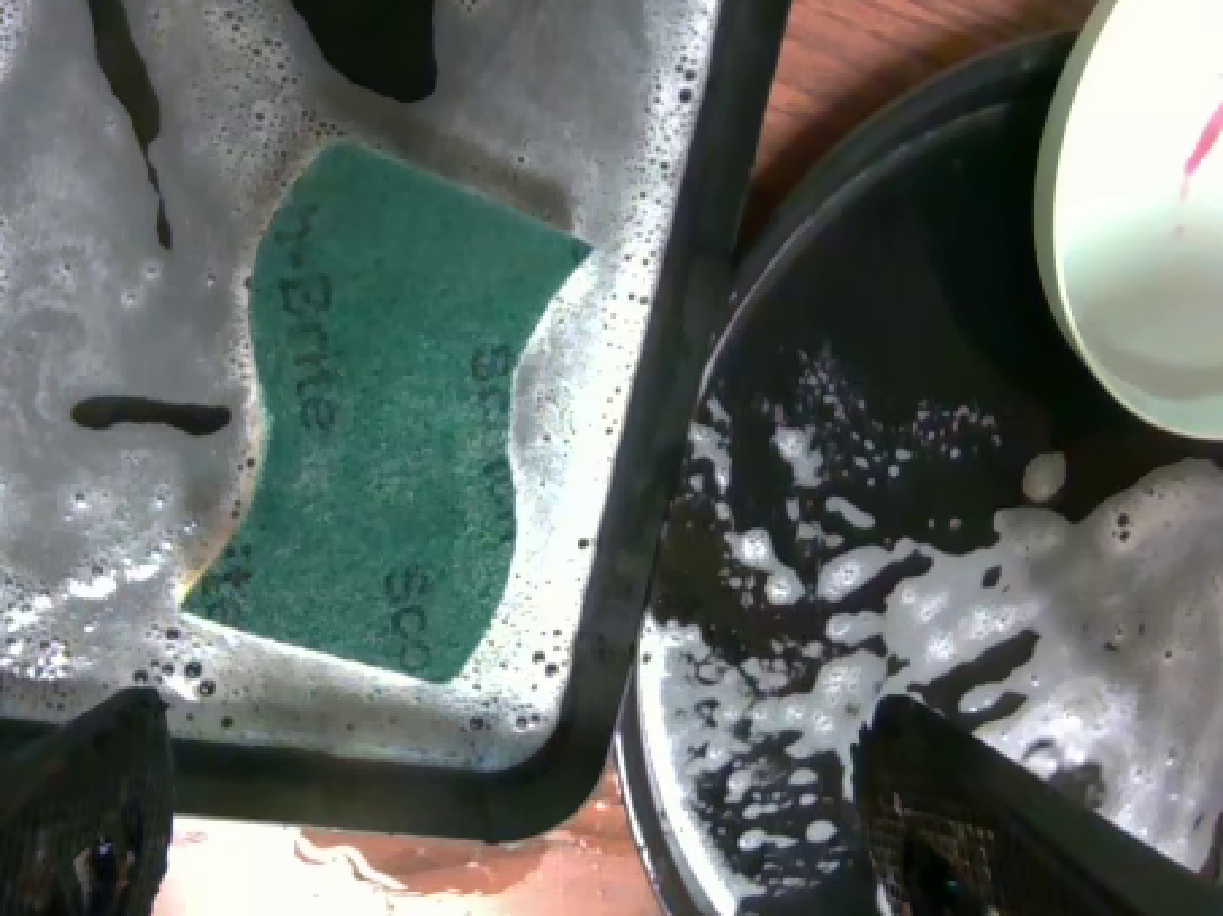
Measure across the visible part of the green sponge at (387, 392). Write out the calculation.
True size ≈ 11.5 cm
Endpoints: (322, 650), (442, 179)
Size in pixels = √((442 - 322)² + (650 - 179)²) = 486 px
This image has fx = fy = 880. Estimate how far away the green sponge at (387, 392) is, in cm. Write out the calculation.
Distance = focal length × true size / size in pixels = 880 × 11.5 / 486 = 20.8 cm
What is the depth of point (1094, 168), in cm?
26.1
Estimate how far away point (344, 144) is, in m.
0.21
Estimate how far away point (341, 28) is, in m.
0.21
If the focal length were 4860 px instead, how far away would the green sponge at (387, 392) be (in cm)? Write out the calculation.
Distance = focal length × true size / size in pixels = 4860 × 11.5 / 486 = 115.0 cm
